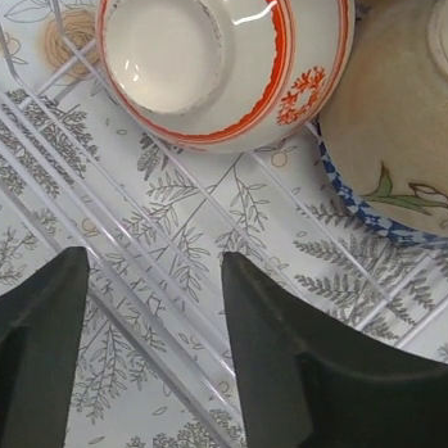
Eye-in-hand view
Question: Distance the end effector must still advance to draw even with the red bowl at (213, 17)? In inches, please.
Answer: 3.1 inches forward.

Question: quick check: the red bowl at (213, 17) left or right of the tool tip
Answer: I'm going with right.

